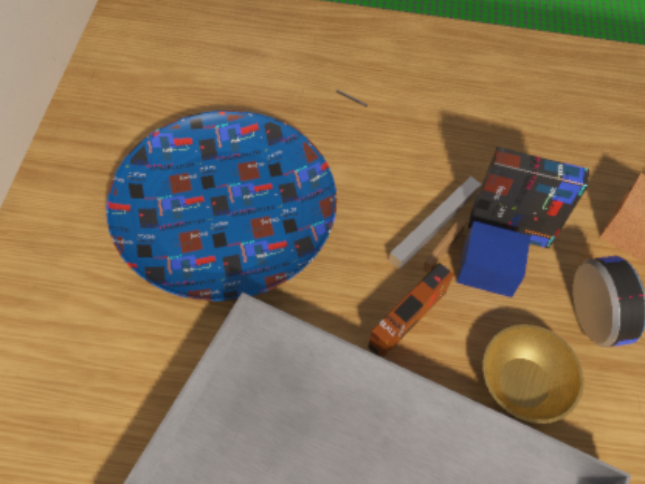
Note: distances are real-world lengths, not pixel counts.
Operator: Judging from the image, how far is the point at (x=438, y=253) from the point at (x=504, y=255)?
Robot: roughly 6.9 cm
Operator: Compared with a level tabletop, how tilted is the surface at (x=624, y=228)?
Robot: roughly 90°
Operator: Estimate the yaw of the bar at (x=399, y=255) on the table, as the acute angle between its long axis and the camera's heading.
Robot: roughly 41°
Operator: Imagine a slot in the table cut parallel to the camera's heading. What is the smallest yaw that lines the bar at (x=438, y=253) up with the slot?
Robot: roughly 35°
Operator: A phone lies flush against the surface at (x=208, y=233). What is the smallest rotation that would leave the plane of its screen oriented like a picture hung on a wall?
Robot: roughly 90°
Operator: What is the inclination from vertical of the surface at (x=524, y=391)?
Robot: roughly 90°
